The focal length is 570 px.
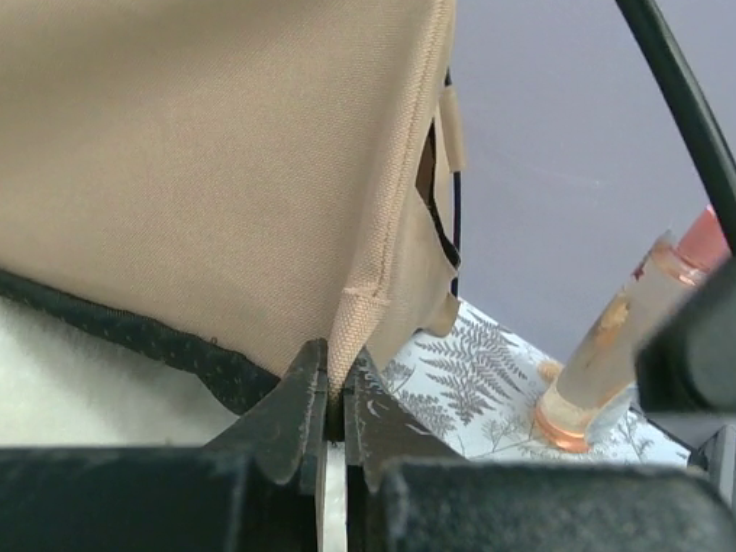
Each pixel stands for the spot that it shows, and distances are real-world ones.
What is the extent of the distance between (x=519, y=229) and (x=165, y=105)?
1.577ft

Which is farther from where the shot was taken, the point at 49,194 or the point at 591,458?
the point at 591,458

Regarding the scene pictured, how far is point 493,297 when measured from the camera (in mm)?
598

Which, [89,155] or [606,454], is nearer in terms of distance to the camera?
[89,155]

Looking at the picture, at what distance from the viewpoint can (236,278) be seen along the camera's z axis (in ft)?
0.55

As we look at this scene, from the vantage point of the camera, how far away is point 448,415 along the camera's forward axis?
0.43m

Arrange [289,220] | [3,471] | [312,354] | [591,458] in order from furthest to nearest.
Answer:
[591,458]
[289,220]
[312,354]
[3,471]

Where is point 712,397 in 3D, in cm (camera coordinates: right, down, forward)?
(5.3, 1.9, 8.8)

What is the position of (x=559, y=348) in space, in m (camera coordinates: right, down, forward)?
(0.193, 0.073, 0.578)

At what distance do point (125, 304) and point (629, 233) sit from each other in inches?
19.42

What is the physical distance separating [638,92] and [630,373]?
10.43 inches

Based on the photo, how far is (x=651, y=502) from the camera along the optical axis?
33 mm

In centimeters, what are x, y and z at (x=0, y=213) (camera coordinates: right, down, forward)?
(-13.7, -2.3, 20.3)

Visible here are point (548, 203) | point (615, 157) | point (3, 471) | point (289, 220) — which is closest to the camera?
point (3, 471)

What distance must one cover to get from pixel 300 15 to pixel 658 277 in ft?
1.01

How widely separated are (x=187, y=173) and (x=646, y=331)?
1.049 feet

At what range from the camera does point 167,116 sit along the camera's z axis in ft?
0.58

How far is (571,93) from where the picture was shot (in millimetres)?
539

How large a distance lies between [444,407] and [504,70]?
0.34m

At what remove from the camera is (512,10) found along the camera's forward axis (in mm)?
543

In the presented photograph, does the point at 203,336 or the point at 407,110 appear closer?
the point at 407,110

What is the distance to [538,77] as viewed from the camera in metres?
0.55

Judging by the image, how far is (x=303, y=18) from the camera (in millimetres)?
159
